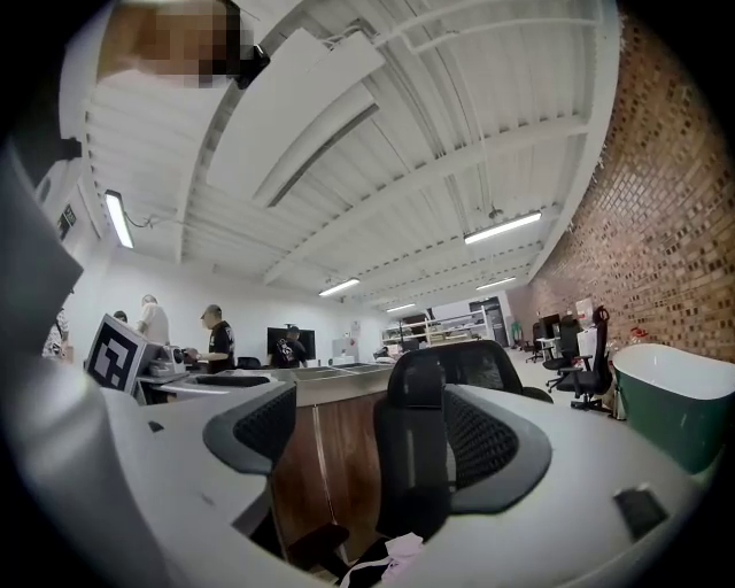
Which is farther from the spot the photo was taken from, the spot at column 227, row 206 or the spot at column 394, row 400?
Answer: spot at column 227, row 206
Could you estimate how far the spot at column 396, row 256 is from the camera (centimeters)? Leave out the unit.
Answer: 352
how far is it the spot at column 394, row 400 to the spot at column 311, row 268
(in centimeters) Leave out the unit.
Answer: 349
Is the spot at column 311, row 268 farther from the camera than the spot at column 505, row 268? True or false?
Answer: False.
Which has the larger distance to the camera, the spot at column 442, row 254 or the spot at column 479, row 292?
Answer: spot at column 479, row 292
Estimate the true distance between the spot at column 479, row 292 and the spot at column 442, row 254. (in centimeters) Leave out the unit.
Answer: 200
